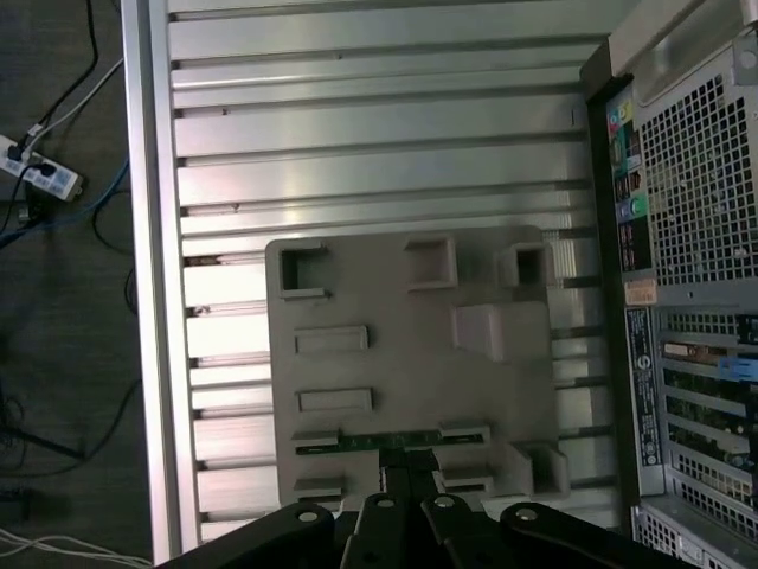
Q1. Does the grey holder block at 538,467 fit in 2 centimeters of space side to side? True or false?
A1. false

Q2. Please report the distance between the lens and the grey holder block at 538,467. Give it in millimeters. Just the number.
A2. 345

